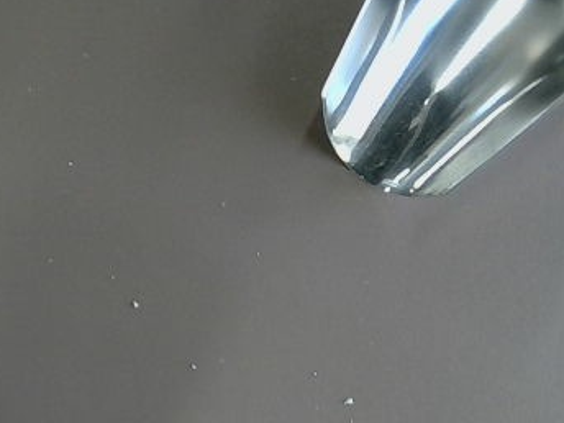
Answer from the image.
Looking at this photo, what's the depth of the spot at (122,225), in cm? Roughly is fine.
33 centimetres
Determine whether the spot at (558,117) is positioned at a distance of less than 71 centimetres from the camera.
yep
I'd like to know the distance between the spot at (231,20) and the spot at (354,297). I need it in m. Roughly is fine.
0.13 metres
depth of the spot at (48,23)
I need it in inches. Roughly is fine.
13 inches
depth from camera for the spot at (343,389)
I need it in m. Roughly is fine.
0.33 metres
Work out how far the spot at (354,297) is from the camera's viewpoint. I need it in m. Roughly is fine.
0.33 metres
